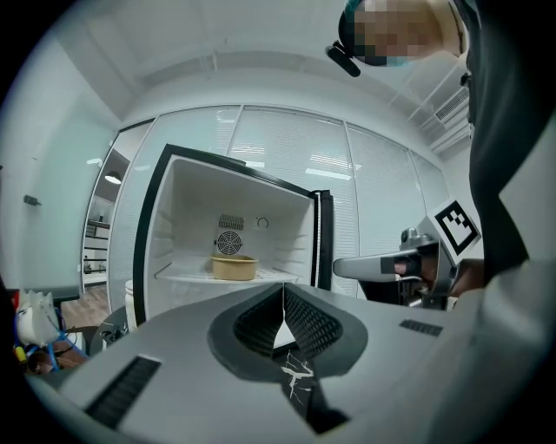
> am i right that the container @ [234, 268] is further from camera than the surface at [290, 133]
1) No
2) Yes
1) No
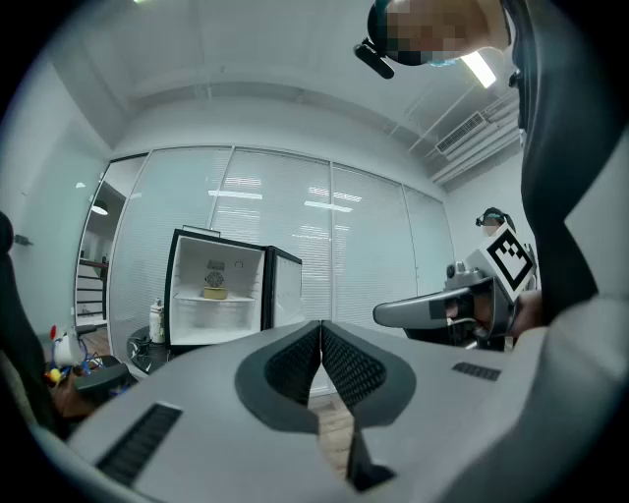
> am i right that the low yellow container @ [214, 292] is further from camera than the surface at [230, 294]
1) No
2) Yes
1) No
